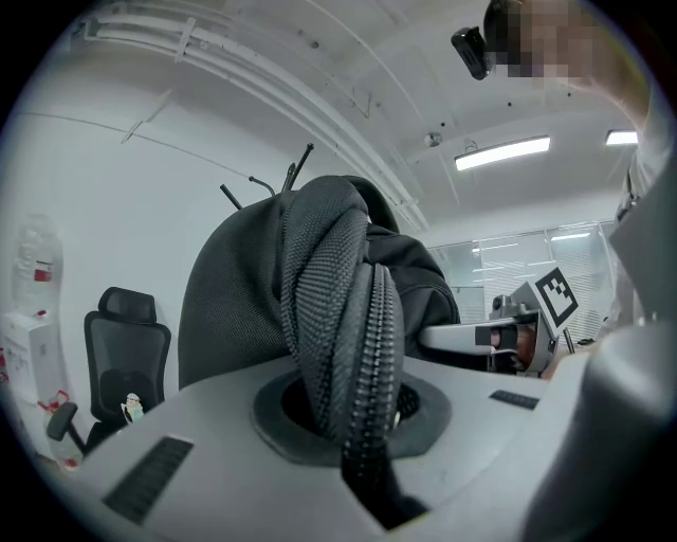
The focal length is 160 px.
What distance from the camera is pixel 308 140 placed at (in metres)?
1.620

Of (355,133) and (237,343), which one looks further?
(355,133)

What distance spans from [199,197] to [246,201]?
353 millimetres

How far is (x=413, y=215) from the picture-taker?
242.7 cm

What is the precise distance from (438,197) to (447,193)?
0.200 metres

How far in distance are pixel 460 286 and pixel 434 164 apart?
217.1 centimetres

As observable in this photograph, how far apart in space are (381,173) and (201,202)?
5.879 feet

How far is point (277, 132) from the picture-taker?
131.8cm

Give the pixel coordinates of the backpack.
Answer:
(318,276)

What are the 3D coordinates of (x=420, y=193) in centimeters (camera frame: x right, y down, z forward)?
(150.4, -145.5, 269.6)

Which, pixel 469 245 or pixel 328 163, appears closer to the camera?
pixel 328 163

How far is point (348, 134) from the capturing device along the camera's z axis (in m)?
1.211

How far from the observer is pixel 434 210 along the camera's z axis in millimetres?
2723

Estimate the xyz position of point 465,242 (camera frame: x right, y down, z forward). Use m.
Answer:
(2.114, -0.449, 2.295)

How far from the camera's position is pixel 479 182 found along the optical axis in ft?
6.678

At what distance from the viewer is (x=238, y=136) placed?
101.8 centimetres

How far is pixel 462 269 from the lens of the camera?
2378 millimetres

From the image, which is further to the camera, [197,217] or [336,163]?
[336,163]
